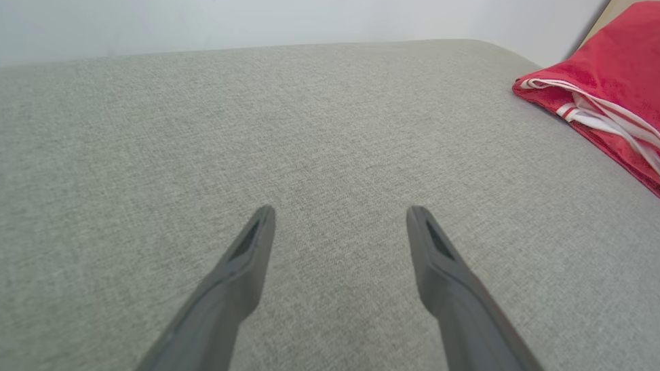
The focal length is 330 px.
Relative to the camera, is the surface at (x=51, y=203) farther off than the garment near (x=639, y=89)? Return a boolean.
false

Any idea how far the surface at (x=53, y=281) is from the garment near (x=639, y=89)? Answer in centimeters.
41.8 cm

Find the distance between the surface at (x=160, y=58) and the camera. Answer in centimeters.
24.0 cm

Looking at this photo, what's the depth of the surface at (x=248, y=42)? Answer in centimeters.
43.2 cm

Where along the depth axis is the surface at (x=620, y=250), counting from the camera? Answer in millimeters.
183 mm

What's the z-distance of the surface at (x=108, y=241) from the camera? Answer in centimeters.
11.3 cm

